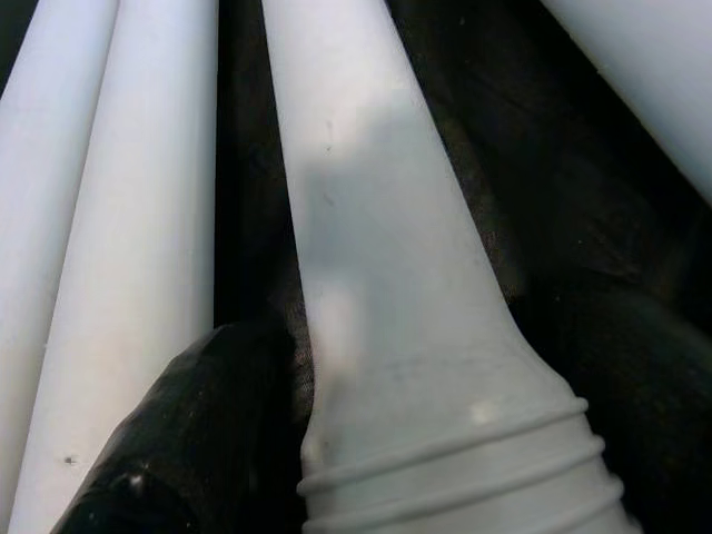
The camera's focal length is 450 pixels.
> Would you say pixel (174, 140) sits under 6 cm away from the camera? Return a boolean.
false
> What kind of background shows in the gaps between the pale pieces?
A dark, fabric-like surface
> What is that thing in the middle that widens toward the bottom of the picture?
A white tapered tube with raised rings
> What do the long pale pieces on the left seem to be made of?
They look like they are made of smooth plastic.
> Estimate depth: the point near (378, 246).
8.4 cm
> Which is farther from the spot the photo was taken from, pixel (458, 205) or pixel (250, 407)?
pixel (458, 205)
